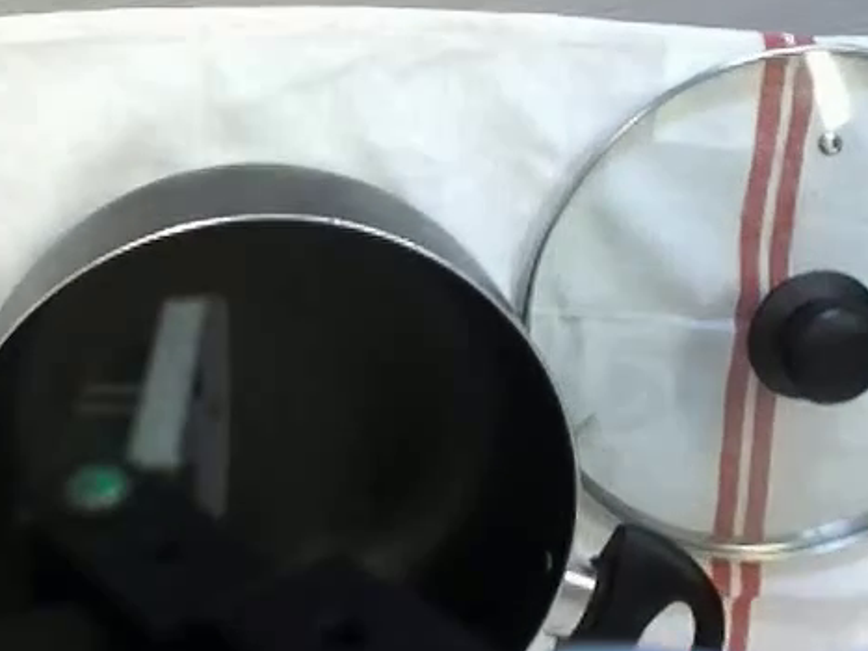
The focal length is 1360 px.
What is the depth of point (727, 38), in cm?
59.4
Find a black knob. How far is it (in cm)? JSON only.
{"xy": [824, 337], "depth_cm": 61.4}
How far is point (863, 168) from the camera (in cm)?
60.9
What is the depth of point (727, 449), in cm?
64.9
